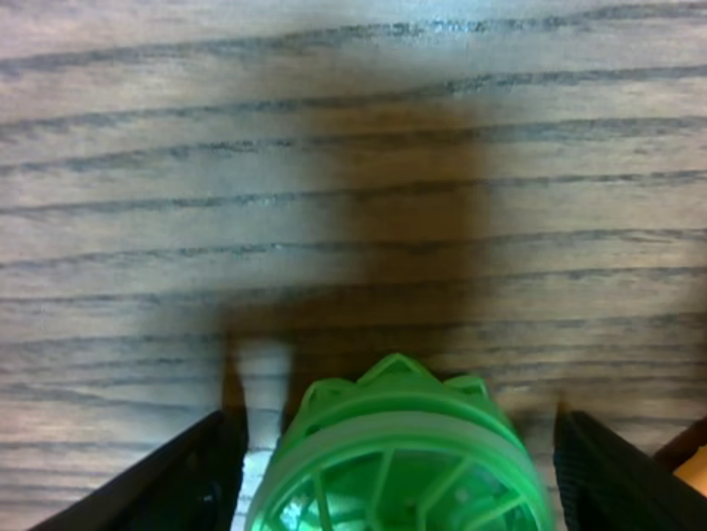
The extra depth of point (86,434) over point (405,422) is 1.0 inches.
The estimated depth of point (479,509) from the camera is 2.9 inches.
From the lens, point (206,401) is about 3.8 inches away.
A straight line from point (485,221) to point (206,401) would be 2.5 inches long.
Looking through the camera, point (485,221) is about 3.3 inches away.
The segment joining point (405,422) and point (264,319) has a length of 1.3 inches.
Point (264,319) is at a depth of 3.6 inches.
